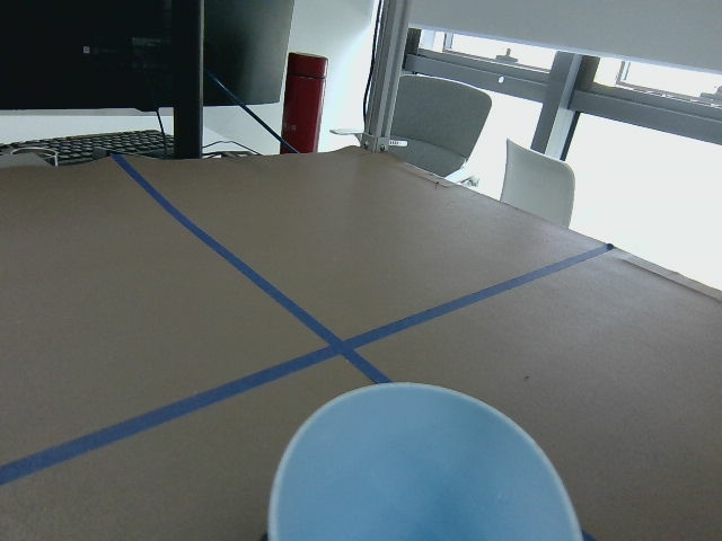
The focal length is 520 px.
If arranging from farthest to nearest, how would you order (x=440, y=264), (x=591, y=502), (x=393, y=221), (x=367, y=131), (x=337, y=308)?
(x=367, y=131)
(x=393, y=221)
(x=440, y=264)
(x=337, y=308)
(x=591, y=502)

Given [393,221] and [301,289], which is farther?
[393,221]

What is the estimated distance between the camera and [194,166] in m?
0.616

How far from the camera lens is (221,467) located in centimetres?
22.9

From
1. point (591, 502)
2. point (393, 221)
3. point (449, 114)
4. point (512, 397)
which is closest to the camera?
point (591, 502)

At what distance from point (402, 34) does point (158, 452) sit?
0.666 meters

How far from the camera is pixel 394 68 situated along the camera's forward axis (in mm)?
751

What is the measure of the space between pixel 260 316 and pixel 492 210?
395 millimetres

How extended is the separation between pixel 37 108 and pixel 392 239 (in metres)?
0.458

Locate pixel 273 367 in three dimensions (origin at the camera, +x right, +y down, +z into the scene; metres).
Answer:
(-0.050, 0.057, 0.299)

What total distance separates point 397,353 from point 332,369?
48 millimetres

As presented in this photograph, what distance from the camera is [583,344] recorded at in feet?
1.242

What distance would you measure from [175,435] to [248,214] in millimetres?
297

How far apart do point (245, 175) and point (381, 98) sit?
262mm

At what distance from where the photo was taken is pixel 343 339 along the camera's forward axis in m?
0.335

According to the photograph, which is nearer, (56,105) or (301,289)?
(301,289)

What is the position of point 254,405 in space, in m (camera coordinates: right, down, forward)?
(-0.055, 0.070, 0.268)

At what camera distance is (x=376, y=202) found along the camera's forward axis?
605mm

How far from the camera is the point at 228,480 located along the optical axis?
0.732 feet

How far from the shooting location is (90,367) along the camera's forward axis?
0.274m

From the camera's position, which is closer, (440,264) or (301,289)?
(301,289)

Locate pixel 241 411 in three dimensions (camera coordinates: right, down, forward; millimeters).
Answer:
(-60, 72, 262)

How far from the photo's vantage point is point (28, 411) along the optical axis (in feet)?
0.788
